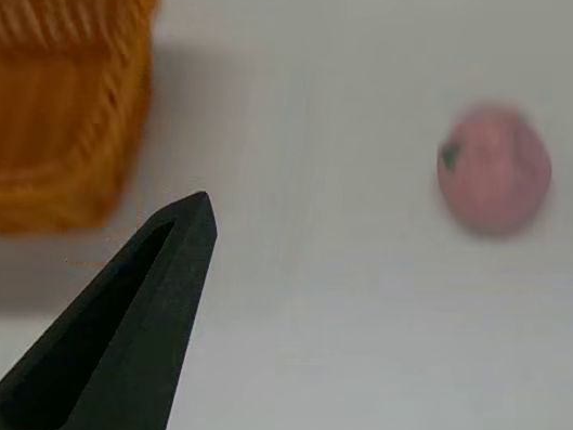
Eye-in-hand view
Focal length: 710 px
The picture puts the peach at (492, 168) at a depth of 50.1 centimetres.
Between the desk at (392, 365) and the spot at (165, 142), the lens is nearest to the desk at (392, 365).
The spot at (221, 286) appears at a camera distance of 48.8 centimetres.
Between the spot at (373, 172) and the spot at (2, 206), the more distant from the lens is the spot at (373, 172).
The camera is separated from the spot at (443, 310) by 46.9 centimetres.
The spot at (262, 261) appears at a camera distance of 49.5 centimetres.
In the real scene, the spot at (558, 275) and the spot at (2, 206) are separated by 36.8 centimetres, point to point.
As the crow flies, the peach at (492, 168) to the desk at (392, 365) is 16.2 centimetres.
